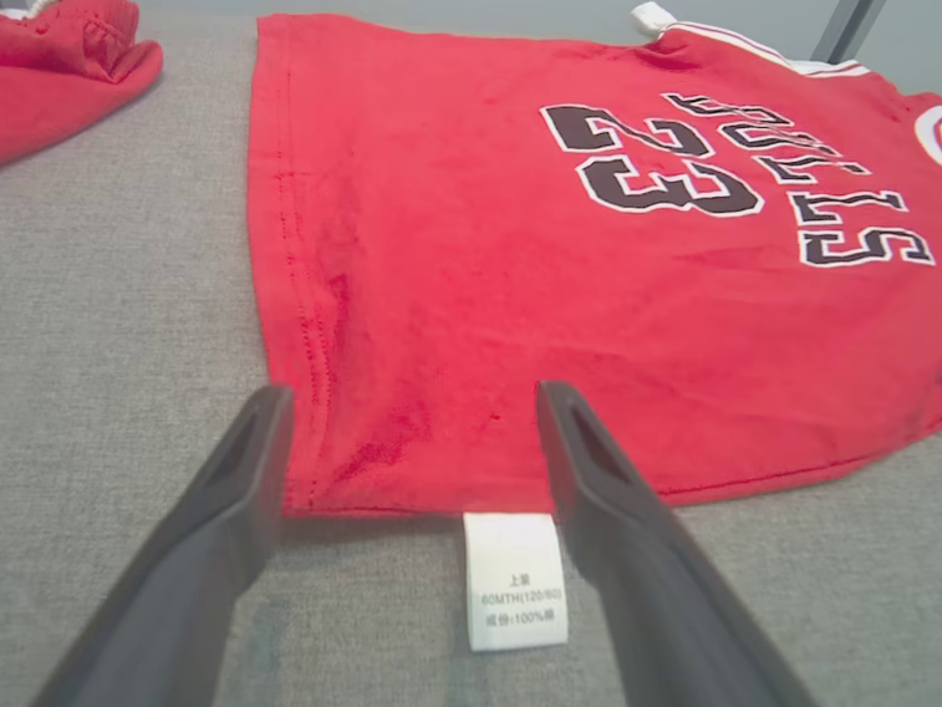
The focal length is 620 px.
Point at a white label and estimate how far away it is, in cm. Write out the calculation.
Location: (513, 579)
Endpoints: (466, 583), (563, 579)
Apparent span = sqrt((563 - 466)^2 + (583 - 579)^2) = 97 px
Actual span: about 2.5 cm
Depth = focal length * actual span / apparent span = 620 * 2.5 / 97 = 16.0 cm
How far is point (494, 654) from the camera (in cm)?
14.7
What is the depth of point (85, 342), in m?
0.183
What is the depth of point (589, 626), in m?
0.154
